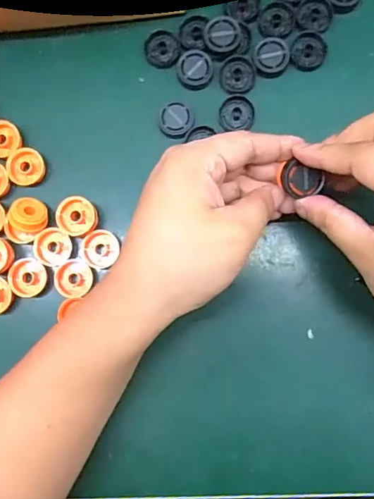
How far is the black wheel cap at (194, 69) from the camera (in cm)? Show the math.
Endpoints: (194, 49), (194, 90)
Physical span ~ 2.8 cm
Span in pixels = 90 - 49 = 41 px
Focal length ~ 470 px
Distance = focal length * physical span / span in pixels = 470 * 2.8 / 41 = 32.1 cm
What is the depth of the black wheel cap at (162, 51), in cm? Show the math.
Endpoints: (162, 30), (162, 68)
Physical span ~ 2.7 cm
Span in pixels = 68 - 30 = 38 px
Distance = focal length * physical span / span in pixels = 470 * 2.7 / 38 = 33.4 cm
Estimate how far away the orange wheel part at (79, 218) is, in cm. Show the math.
Endpoints: (55, 216), (98, 216)
Physical span ~ 2.9 cm
Span in pixels = 98 - 55 = 43 px
Distance = focal length * physical span / span in pixels = 470 * 2.9 / 43 = 31.7 cm
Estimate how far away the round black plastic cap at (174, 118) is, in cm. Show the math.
Endpoints: (176, 102), (176, 139)
Physical span ~ 2.5 cm
Span in pixels = 139 - 102 = 37 px
Distance = focal length * physical span / span in pixels = 470 * 2.5 / 37 = 31.8 cm
